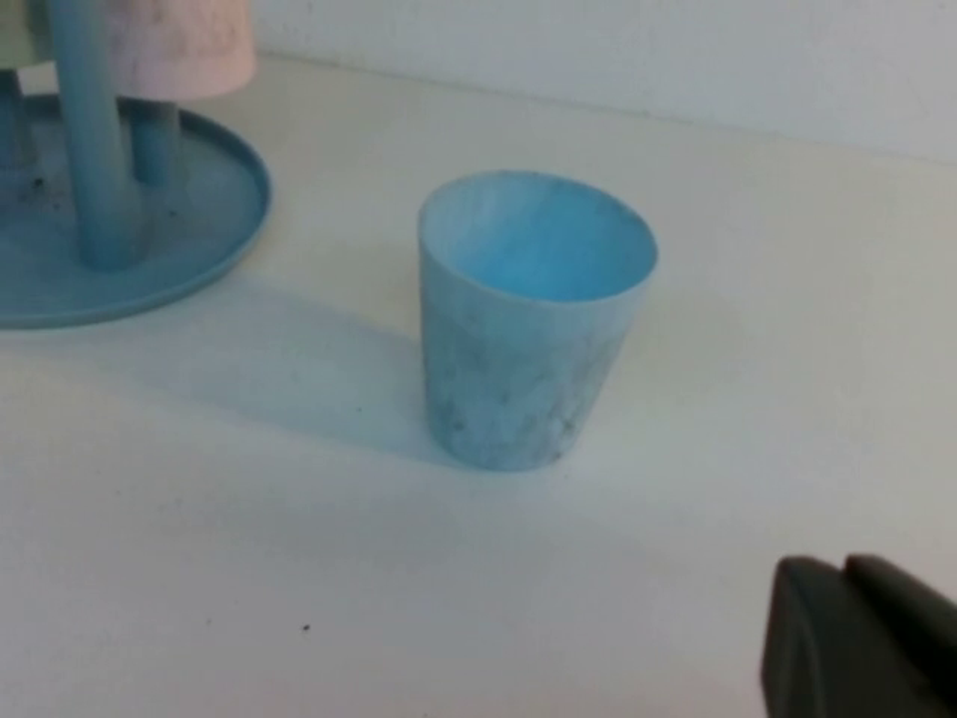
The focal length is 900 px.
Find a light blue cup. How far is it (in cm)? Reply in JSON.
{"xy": [531, 317], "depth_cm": 27.4}
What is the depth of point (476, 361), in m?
0.29
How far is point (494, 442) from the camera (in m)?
0.32
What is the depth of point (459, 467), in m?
0.33
